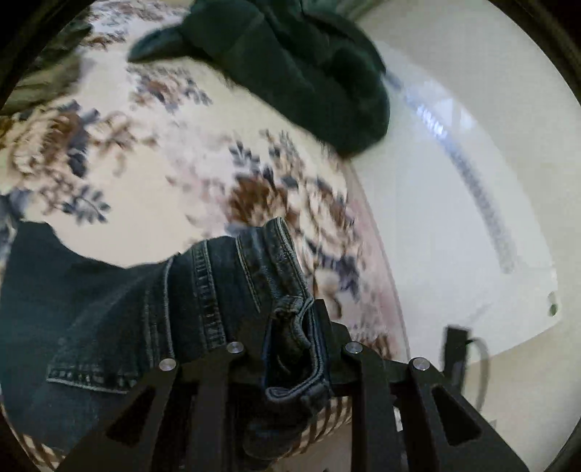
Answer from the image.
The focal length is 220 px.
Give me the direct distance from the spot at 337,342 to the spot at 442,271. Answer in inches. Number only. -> 22
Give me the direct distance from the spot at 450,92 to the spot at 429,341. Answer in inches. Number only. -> 31
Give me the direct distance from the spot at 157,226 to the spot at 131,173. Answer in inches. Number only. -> 4
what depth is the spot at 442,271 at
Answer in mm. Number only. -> 488
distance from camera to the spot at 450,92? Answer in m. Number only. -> 0.47
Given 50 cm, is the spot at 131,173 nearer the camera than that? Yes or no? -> Yes
